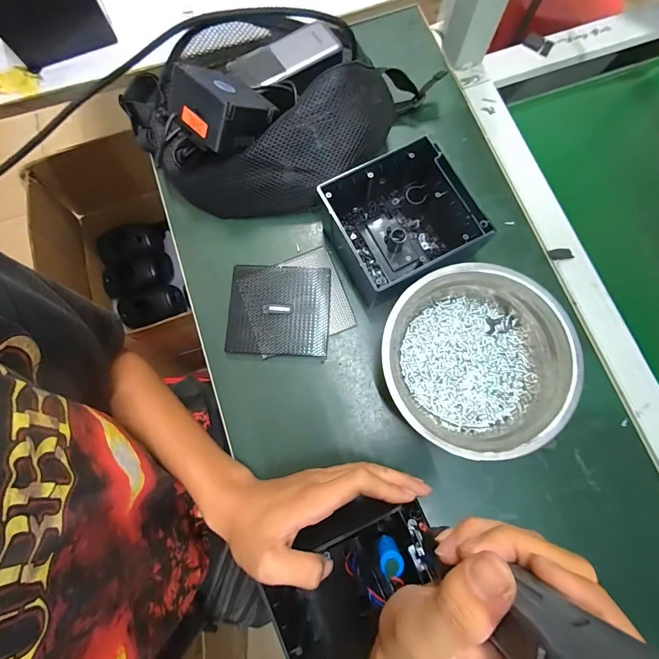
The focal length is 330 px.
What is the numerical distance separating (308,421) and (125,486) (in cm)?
16.5

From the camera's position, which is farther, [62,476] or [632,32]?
[632,32]

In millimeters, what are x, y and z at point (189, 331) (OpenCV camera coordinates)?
(-273, 3, 649)

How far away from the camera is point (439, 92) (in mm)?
423

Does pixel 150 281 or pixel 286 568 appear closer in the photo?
pixel 286 568

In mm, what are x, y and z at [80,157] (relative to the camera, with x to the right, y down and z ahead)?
(-524, -361, 699)

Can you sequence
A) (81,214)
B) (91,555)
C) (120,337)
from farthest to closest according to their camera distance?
(81,214)
(120,337)
(91,555)

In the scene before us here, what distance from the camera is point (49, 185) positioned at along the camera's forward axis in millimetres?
728

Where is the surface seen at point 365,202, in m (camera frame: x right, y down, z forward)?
(0.041, -0.145, 0.378)

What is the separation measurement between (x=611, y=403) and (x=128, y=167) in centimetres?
97.5

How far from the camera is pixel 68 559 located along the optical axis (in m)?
0.21

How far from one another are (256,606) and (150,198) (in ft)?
3.05

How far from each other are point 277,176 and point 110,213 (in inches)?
29.78

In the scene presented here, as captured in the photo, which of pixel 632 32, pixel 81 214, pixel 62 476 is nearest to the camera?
pixel 62 476

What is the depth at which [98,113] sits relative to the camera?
2.087 ft

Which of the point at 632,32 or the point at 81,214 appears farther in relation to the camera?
the point at 81,214

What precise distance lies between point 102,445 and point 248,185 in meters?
0.28

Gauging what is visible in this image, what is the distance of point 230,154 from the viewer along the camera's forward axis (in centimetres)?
33.4

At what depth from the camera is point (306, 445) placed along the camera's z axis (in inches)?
13.47

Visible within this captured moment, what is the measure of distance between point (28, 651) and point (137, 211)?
0.95 metres

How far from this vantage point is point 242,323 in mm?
360

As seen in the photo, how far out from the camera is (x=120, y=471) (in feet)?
0.83

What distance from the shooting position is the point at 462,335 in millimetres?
341
